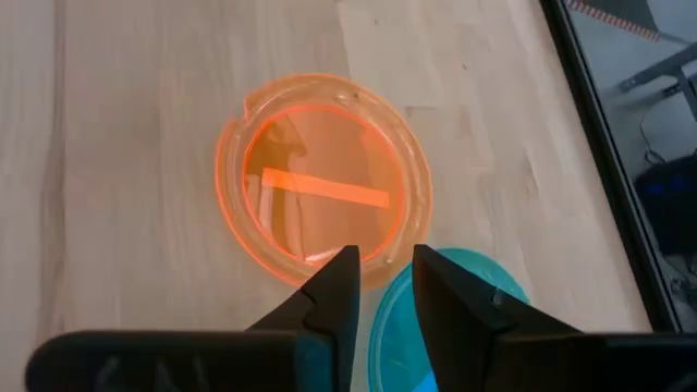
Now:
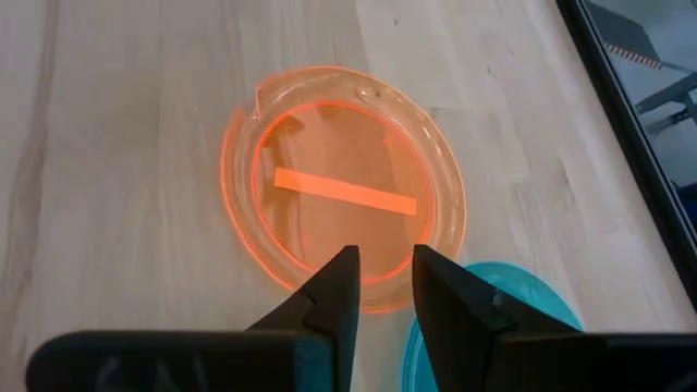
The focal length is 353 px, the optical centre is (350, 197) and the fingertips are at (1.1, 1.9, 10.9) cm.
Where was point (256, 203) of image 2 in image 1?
[246, 202]
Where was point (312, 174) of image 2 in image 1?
[295, 173]
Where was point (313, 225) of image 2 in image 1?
[297, 220]
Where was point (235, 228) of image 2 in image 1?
[230, 224]
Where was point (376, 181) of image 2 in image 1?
[352, 177]
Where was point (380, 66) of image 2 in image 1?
[358, 70]
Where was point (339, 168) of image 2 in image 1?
[319, 166]
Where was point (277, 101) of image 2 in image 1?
[263, 108]
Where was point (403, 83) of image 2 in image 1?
[380, 83]
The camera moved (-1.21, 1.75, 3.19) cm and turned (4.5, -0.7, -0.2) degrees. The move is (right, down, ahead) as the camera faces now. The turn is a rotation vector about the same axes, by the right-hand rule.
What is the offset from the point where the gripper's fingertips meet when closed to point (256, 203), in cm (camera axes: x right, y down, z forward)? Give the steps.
In image 1: (246, 202)
Lens distortion: small
Corrected for the turn = (246, 202) rotated by (-4.5, 0.7, 0.2) degrees = (250, 229)
Parallax in y = 229 - 203 = 26 px
Pixels from centre = 229 - 197 = 32 px
Depth = (focal length * move down - pixels from centre * move ahead) / parallax = (353 * 1.75 - 32 * 3.19) / 26 = (617.75 - 102.08) / 26 = 515.67 / 26 = 19.8 cm
Right of the camera = (x - centre x) * depth / focal length = (256 - 350) * 19.8 / 353 = -5.3 cm
Down from the camera = (y - centre y) * depth / focal length = (203 - 197) * 19.8 / 353 = 0.3 cm
Offset = (right, down, depth) - fingertips = (-5.3, 0.3, 19.8) - (1.1, 1.9, 10.9) = (-6.4, -1.6, 8.9) cm
Would the fingertips close on that exact spot? no
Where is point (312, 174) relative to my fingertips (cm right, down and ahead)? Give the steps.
In image 1: (295, 173)
Lens distortion: small
Corrected for the turn = (295, 173) rotated by (-4.5, 0.7, 0.2) degrees = (300, 201)
Parallax in y = 201 - 174 = 27 px
Pixels from centre = 201 - 197 = 4 px
Depth = (focal length * move down - pixels from centre * move ahead) / parallax = (353 * 1.75 - 4 * 3.19) / 27 = (617.75 - 12.76) / 27 = 604.99 / 27 = 22.4 cm
Right of the camera = (x - centre x) * depth / focal length = (312 - 350) * 22.4 / 353 = -2.4 cm
Down from the camera = (y - centre y) * depth / focal length = (174 - 197) * 22.4 / 353 = -1.5 cm
Offset = (right, down, depth) - fingertips = (-2.4, -1.5, 22.4) - (1.1, 1.9, 10.9) = (-3.5, -3.4, 11.5) cm
Would the fingertips close on that exact spot? no
